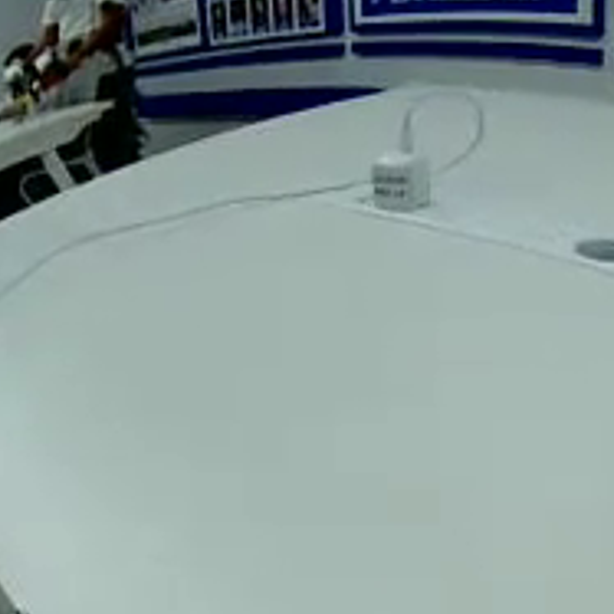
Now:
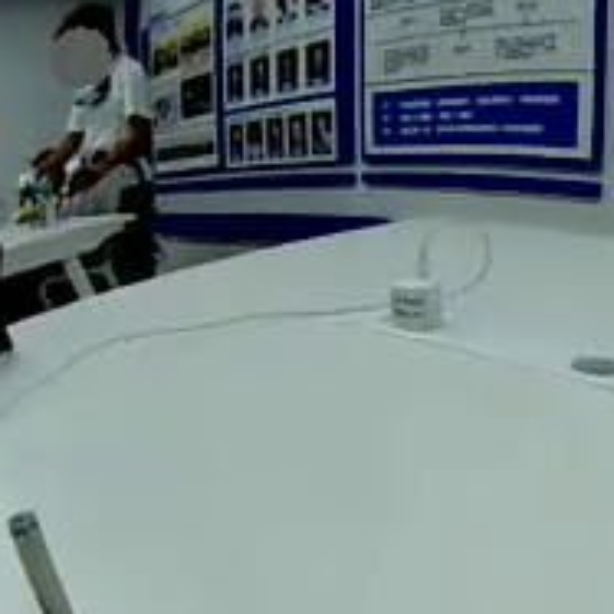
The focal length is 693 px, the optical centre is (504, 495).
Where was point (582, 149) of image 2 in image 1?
[583, 15]
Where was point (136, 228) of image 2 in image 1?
[115, 114]
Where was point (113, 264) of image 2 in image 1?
[94, 153]
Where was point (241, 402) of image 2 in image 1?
[204, 305]
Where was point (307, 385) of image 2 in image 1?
[277, 281]
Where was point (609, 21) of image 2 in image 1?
out of view
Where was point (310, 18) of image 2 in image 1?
out of view
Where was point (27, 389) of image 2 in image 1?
out of view
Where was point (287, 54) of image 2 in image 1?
out of view
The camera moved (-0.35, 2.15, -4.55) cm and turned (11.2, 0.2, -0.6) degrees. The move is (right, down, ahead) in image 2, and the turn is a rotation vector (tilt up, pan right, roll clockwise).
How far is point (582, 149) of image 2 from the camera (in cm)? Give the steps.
Match in image 1: (583, 15)
Lens distortion: too large to triangulate
Depth by eye ≈ 214.5 cm
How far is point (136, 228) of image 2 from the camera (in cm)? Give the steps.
Match in image 1: (115, 114)
Lens distortion: too large to triangulate
Depth by eye ≈ 210.1 cm
